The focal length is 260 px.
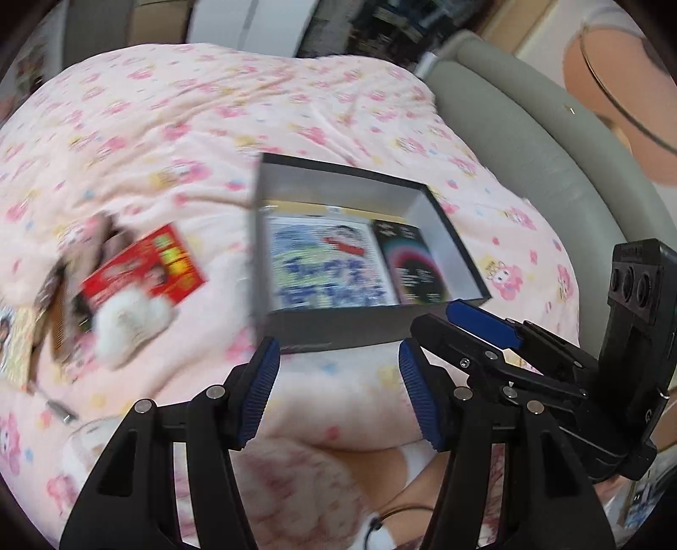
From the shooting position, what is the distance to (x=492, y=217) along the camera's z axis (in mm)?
488

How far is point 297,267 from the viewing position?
1.021 feet

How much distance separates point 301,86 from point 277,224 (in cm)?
64.7

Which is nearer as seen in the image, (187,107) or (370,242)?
(370,242)

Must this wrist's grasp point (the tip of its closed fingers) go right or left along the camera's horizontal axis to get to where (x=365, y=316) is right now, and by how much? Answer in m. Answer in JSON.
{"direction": "right", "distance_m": 0.028}

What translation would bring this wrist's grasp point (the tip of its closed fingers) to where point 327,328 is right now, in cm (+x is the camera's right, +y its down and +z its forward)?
(-0.9, 1.5, 11.6)

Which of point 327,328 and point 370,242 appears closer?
point 327,328

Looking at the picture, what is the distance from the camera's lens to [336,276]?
1.060ft

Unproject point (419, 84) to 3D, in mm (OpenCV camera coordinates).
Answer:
(355, -822, 855)

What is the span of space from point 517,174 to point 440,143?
29.3cm

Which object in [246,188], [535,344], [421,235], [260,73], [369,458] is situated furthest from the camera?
[260,73]

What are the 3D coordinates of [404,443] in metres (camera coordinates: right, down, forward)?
(0.087, 0.215, 0.277)

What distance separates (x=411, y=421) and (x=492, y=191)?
585 mm

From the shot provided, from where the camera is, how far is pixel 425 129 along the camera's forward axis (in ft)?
2.229

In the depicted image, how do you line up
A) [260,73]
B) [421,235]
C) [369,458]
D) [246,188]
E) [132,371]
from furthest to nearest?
[260,73], [421,235], [246,188], [369,458], [132,371]

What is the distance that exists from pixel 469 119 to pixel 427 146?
42.5 centimetres

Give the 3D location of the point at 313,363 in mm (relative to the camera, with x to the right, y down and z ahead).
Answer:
(-27, 101, 288)

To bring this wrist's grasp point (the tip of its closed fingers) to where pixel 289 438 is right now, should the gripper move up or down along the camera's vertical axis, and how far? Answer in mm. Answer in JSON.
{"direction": "down", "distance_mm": 133}

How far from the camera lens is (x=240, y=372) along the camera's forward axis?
8.2 centimetres

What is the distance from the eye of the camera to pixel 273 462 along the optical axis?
0.154 metres

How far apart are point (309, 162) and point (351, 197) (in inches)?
4.09

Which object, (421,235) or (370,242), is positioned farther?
(421,235)

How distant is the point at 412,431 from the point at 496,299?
0.268 meters

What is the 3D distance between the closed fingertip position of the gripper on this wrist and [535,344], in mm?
136

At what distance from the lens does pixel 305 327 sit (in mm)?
235

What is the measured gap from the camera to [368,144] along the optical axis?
576 millimetres

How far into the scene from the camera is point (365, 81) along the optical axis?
2.575 ft
